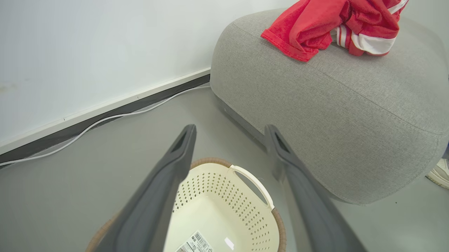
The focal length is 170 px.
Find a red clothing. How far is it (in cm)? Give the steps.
Position in the image: (322, 25)
Endpoints: (264, 31), (398, 31)
Apparent size = 398 - 264 = 134 px
Real size ≈ 22.8 cm
Distance = focal length × real size / apparent size = 170 × 22.8 / 134 = 28.9 cm
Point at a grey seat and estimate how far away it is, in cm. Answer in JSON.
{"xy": [351, 115], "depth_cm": 29.0}
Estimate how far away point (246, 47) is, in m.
0.391
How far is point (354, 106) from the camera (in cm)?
28.6
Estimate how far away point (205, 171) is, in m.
0.354
